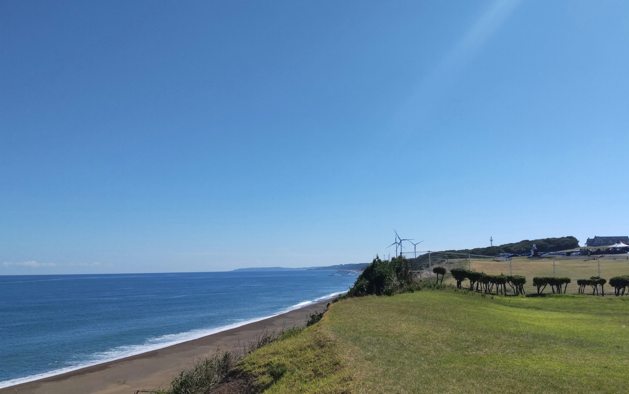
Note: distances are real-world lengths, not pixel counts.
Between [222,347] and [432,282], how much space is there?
16185 millimetres

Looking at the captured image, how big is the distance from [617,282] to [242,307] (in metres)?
42.2

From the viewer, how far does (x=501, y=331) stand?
13.0 metres

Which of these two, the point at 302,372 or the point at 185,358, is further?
the point at 185,358

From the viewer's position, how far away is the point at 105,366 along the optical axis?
21889 mm

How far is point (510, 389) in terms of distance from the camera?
7002 mm

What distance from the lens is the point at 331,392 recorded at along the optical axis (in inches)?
279

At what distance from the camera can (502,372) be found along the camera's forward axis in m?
8.05

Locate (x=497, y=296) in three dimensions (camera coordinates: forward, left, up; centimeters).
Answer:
(2637, -1254, -683)

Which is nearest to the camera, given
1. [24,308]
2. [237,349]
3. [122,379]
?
[237,349]

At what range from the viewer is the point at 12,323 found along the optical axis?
40454mm

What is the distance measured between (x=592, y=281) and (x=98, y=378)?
30.5m

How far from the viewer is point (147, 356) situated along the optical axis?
2421cm

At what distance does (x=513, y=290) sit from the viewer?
28399 mm

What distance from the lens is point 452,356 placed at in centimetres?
944

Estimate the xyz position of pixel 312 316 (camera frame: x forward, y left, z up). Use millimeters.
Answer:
(18570, 128, -5855)

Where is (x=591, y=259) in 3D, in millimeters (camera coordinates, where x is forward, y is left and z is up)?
(35070, -25135, -5722)

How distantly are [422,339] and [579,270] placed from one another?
89.0 ft

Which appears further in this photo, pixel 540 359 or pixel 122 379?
pixel 122 379

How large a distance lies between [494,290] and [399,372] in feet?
86.1

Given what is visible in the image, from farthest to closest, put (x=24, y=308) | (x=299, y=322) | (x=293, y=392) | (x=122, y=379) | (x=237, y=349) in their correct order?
(x=24, y=308), (x=299, y=322), (x=122, y=379), (x=237, y=349), (x=293, y=392)

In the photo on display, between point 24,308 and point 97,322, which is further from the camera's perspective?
point 24,308

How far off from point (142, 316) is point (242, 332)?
64.2 feet
